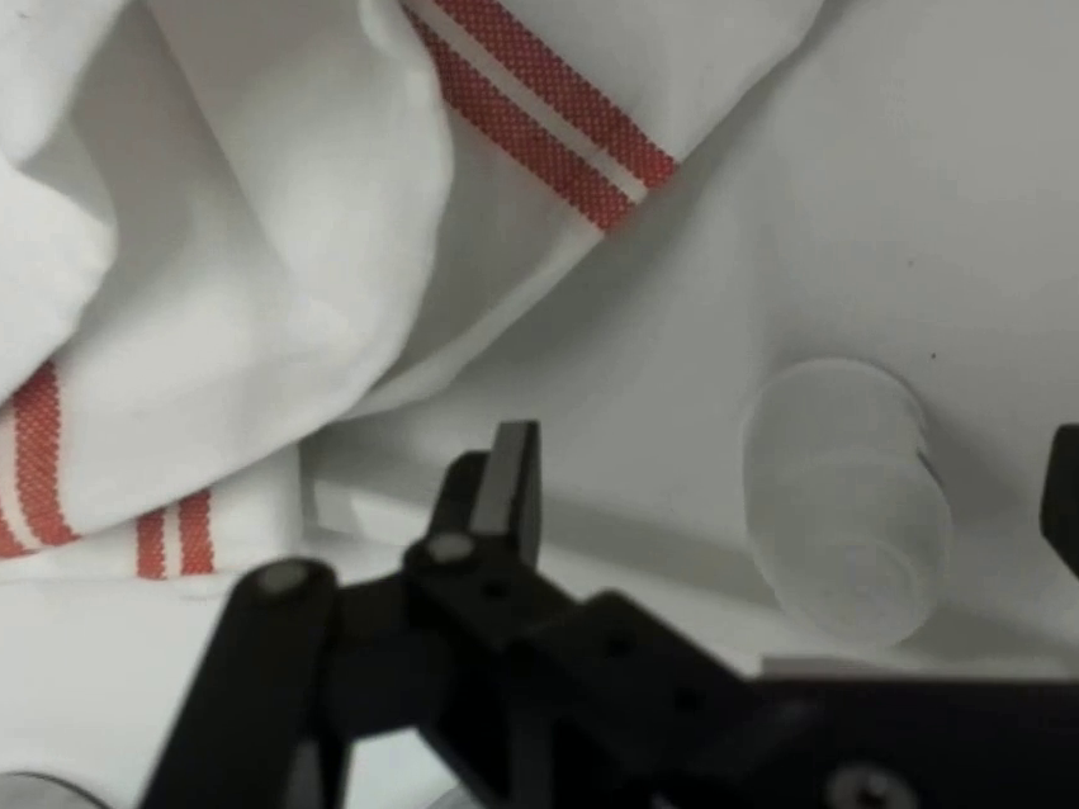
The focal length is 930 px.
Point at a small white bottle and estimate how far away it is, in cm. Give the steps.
Pixel: (841, 487)
Endpoints: (746, 523), (938, 485)
Size in pixels = √((938 - 746)² + (523 - 485)²) = 196 px
True size ≈ 3.7 cm
Distance from the camera = focal length · true size / size in pixels = 930 · 3.7 / 196 = 17.6 cm
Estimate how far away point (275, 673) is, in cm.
9.3
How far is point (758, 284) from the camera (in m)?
0.227
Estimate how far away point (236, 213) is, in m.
0.209
